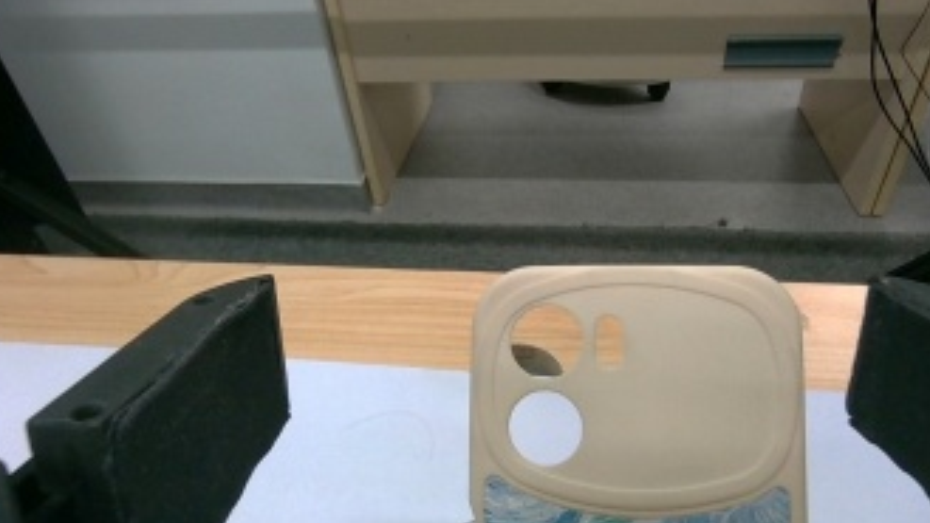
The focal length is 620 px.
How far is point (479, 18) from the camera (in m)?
1.244
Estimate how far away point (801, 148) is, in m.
1.661
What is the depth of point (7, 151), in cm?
127.7
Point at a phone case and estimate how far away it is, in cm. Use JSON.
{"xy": [640, 448], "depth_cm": 15.0}
